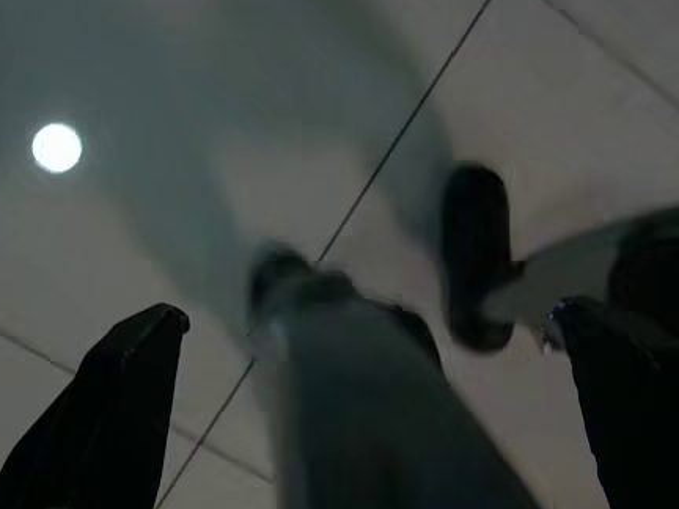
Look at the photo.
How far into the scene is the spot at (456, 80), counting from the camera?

Approximately 25.5 in.

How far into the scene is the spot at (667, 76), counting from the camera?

Approximately 26.6 in.

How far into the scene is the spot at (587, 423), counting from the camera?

Approximately 4.2 in.

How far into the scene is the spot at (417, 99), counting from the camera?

Approximately 25.2 in.

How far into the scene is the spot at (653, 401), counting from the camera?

Approximately 3.4 in.

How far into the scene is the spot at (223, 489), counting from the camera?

Approximately 26.4 in.

